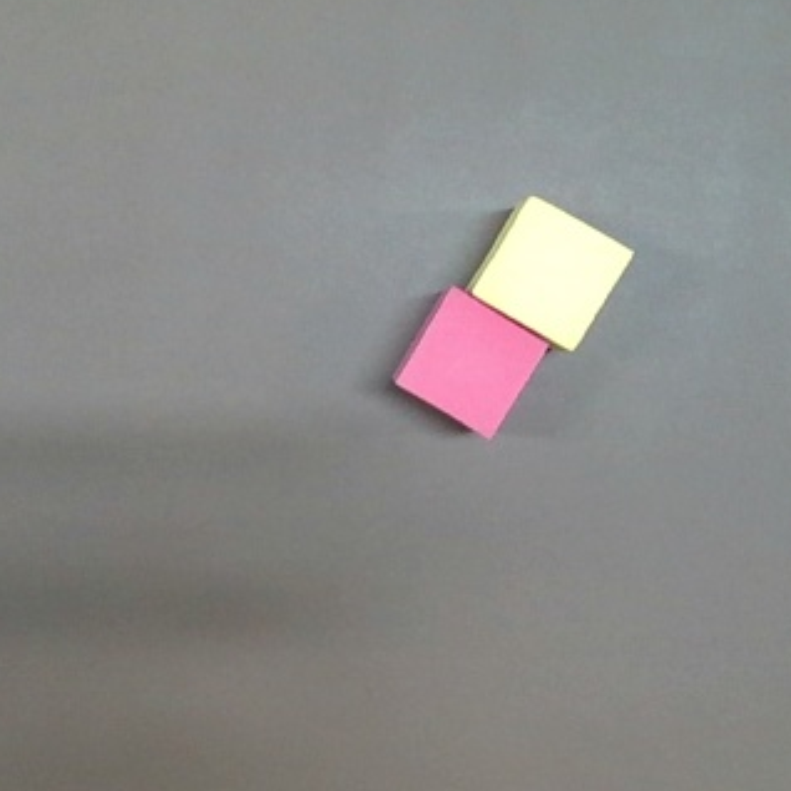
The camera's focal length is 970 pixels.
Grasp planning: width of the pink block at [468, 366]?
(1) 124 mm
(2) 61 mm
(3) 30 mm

2

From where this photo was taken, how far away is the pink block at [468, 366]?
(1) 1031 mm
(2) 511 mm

2

